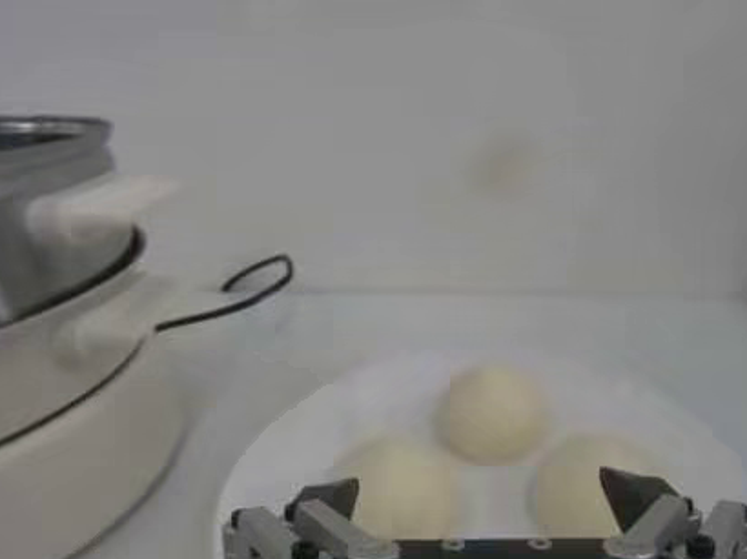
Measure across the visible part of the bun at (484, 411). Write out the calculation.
Actual size ≈ 8.3 cm
Opposite edges: (444, 391), (542, 440)
Apparent size = sqrt((542 - 444)^2 + (440 - 391)^2) = 110 px
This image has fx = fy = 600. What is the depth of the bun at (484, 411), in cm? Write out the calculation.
Distance from the camera = focal length * actual size / apparent size = 600 * 8.3 / 110 = 45.3 cm
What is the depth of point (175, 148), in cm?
61.7
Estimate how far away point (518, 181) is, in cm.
61.6
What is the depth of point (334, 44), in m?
0.565
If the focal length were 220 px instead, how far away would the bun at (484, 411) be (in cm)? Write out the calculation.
Distance from the camera = focal length * actual size / apparent size = 220 * 8.3 / 110 = 16.6 cm
